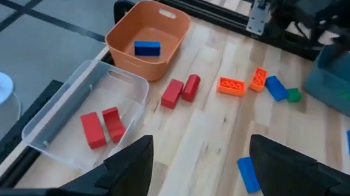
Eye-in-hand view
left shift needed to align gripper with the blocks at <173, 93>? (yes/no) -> yes
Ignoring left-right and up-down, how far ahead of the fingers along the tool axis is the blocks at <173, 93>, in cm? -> 36.7 centimeters
